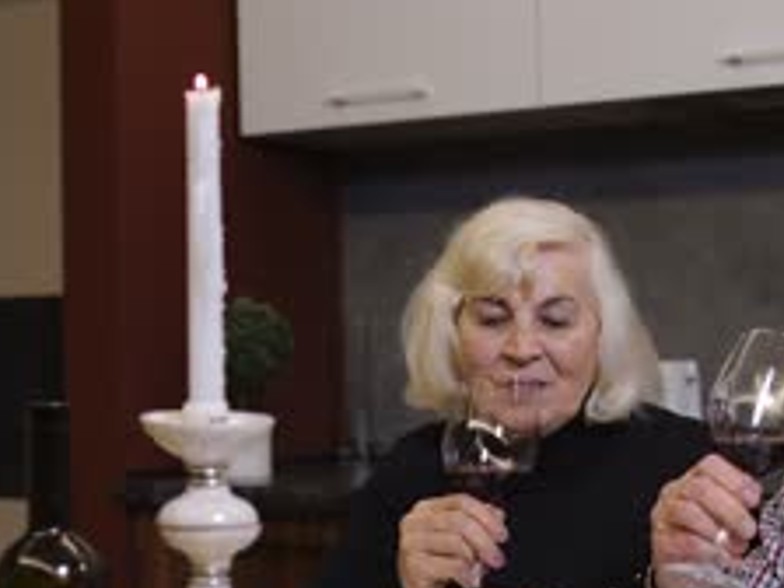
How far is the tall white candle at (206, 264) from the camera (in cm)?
98.8
